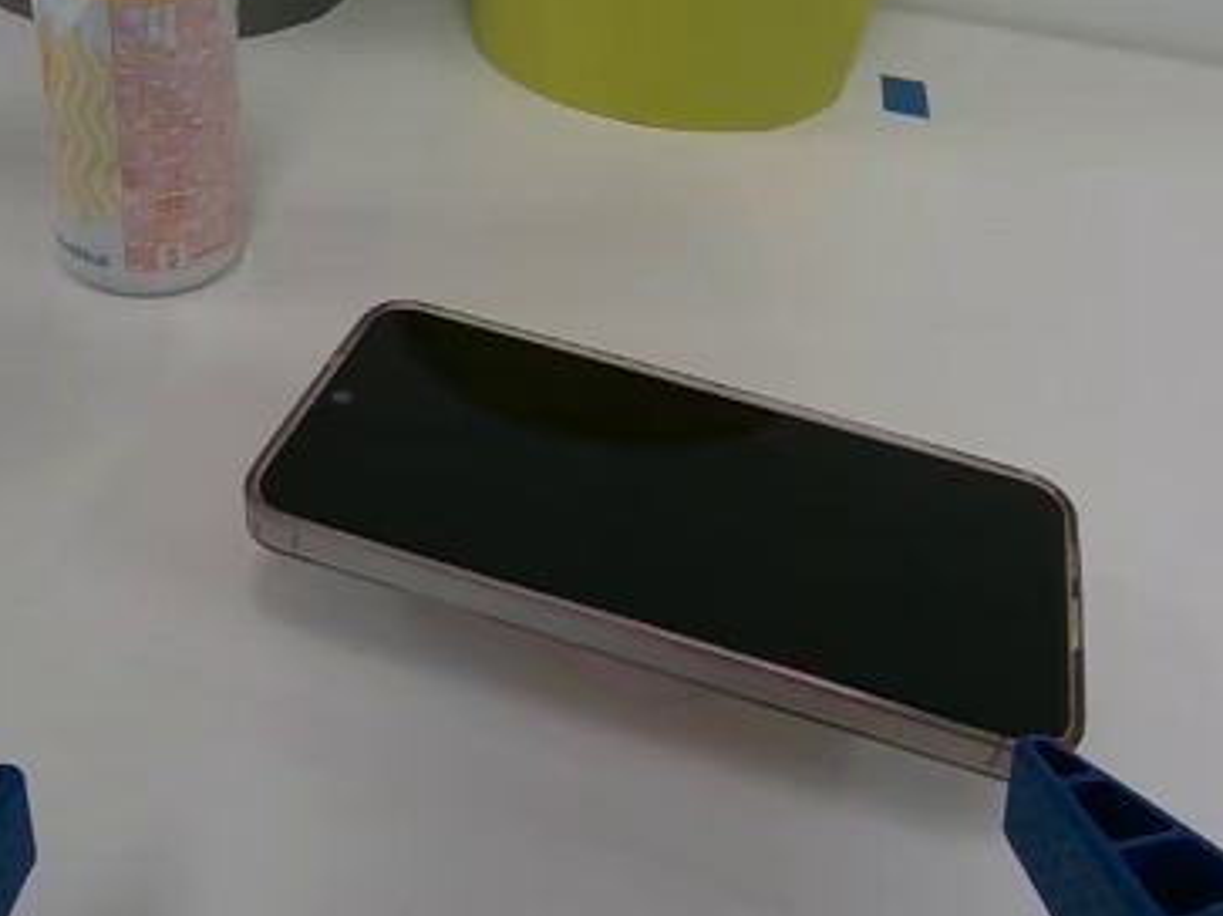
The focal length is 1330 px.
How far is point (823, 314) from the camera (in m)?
0.41
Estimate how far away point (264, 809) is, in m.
0.25
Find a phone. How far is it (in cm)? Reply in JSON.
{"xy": [860, 580], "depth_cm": 25.8}
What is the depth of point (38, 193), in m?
0.40
